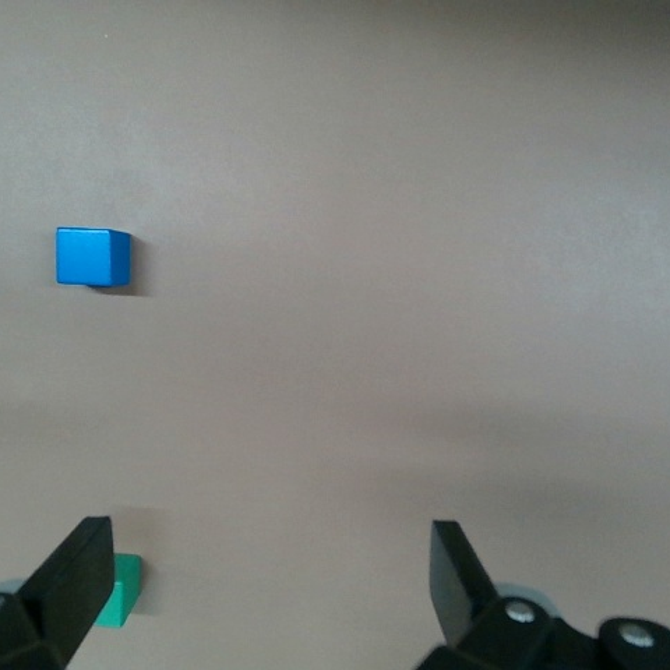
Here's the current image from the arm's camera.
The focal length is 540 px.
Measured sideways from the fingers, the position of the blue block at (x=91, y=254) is 7.2 inches left.
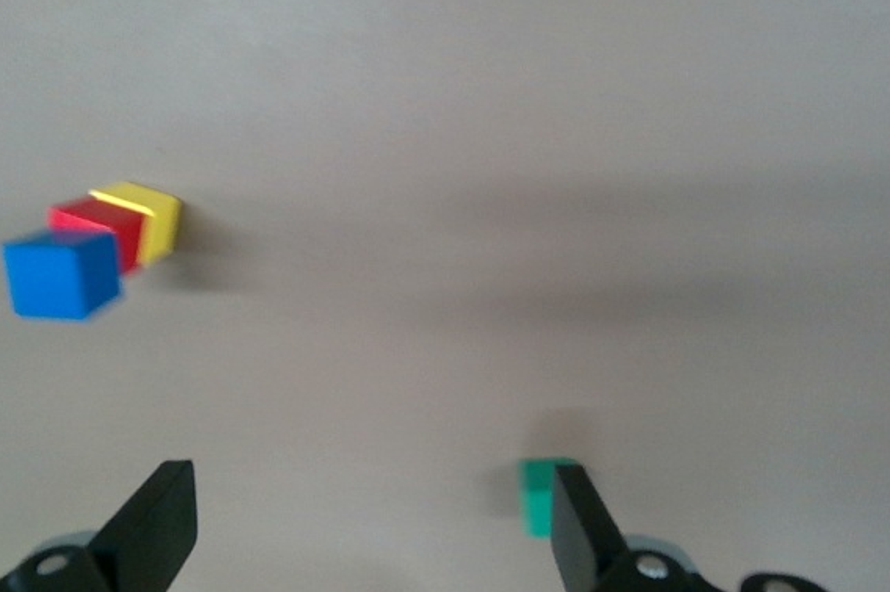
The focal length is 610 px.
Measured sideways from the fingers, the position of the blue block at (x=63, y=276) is 8.5 inches left.
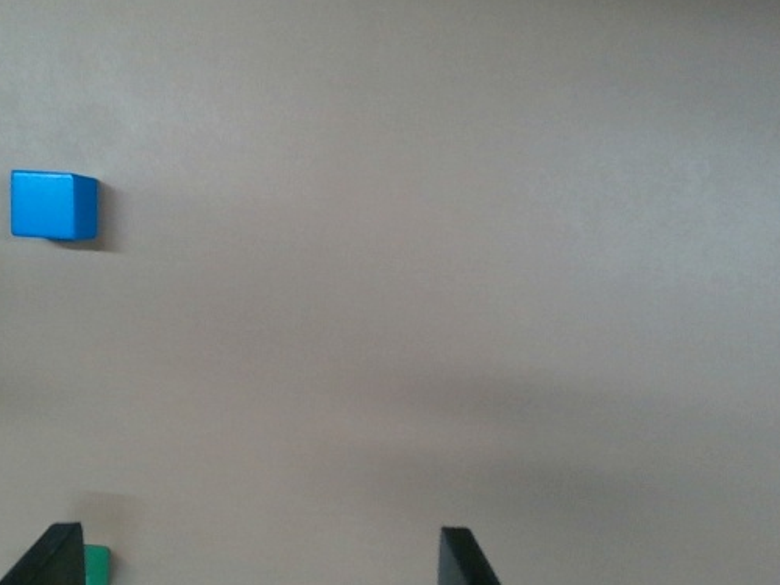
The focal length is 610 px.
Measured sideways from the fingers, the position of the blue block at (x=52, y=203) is 7.2 inches left.
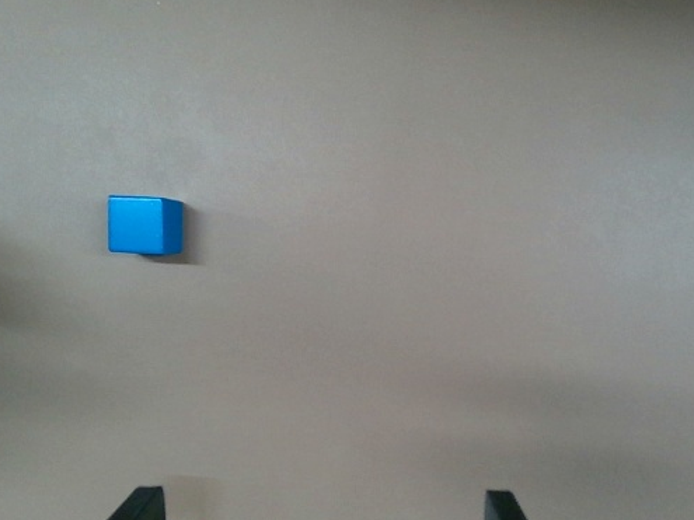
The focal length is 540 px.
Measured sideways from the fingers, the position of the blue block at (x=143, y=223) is 7.2 inches left.
